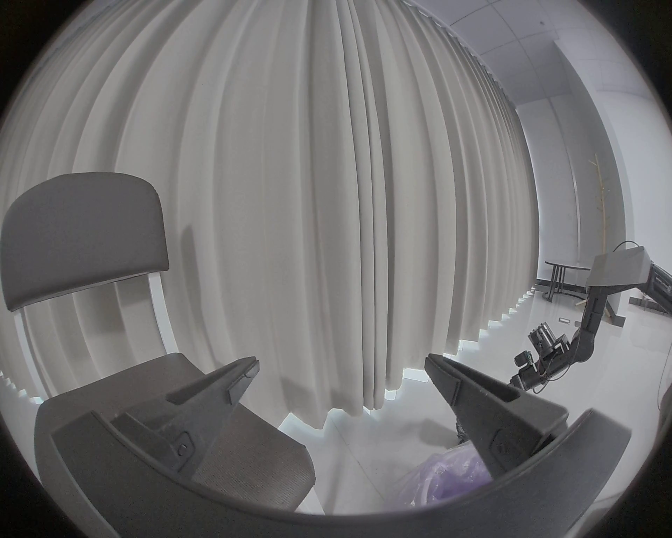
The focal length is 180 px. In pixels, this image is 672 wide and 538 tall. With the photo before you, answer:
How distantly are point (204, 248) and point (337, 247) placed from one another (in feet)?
1.057

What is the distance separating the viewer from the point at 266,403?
46.1 cm

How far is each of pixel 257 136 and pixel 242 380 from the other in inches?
21.56

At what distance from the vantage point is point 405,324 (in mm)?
619

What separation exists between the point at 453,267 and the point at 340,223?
0.527 metres

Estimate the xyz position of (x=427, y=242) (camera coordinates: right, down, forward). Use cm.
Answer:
(36.2, -10.9, 67.1)

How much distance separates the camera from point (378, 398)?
1.848 ft

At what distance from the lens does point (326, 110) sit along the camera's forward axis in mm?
420

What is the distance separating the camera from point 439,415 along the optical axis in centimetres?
50.9

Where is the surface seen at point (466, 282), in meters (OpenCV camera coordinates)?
(0.612, 0.057, 0.744)

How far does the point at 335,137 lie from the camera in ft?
1.384

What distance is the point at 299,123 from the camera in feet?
1.200

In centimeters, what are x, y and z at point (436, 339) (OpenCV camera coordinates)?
(44.4, 30.7, 71.1)

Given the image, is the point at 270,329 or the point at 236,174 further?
the point at 270,329

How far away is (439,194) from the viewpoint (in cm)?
62.9

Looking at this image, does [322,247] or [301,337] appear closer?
[301,337]

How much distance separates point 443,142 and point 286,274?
0.800 metres

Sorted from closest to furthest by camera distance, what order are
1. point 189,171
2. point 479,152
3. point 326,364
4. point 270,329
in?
point 189,171 < point 270,329 < point 326,364 < point 479,152

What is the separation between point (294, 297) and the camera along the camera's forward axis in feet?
1.424

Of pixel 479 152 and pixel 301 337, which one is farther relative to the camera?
pixel 479 152

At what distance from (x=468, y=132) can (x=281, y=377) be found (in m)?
1.472

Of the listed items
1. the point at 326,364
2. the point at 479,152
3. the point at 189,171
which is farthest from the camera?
the point at 479,152

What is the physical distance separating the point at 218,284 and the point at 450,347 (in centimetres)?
104.4
